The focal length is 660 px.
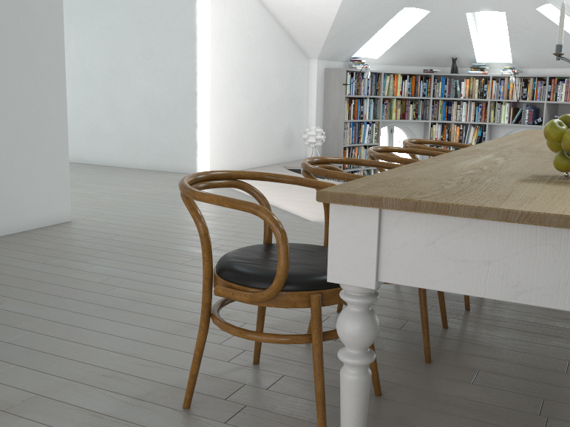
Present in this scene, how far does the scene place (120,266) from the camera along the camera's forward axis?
3.75 meters

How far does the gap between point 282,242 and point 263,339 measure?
304 mm

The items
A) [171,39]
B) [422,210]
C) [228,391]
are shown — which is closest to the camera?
[422,210]

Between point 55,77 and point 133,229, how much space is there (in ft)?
3.93

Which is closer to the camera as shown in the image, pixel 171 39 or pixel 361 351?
pixel 361 351

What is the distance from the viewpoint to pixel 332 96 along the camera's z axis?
9941 millimetres

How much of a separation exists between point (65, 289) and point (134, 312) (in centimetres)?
53

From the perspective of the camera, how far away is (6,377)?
2311mm

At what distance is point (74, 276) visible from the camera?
3.53 meters

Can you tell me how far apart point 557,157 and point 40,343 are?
2.02 metres

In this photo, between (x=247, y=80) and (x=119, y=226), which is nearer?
(x=119, y=226)

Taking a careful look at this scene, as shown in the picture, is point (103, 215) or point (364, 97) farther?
point (364, 97)

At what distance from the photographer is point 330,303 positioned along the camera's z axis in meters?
1.88

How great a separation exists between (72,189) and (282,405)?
192 inches

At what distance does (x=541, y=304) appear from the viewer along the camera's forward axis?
4.07ft

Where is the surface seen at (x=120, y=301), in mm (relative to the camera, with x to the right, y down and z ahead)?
(-775, 418, 3133)

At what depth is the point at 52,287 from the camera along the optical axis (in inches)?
132

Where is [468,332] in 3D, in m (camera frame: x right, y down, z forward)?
(0.79, 0.52, 2.80)

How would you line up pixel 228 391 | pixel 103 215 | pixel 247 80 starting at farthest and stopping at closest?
pixel 247 80
pixel 103 215
pixel 228 391

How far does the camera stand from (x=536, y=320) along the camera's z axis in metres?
2.97

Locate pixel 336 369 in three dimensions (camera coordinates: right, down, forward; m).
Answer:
(0.19, 0.58, 2.41)

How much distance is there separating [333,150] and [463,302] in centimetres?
700

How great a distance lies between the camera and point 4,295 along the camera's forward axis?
3190mm
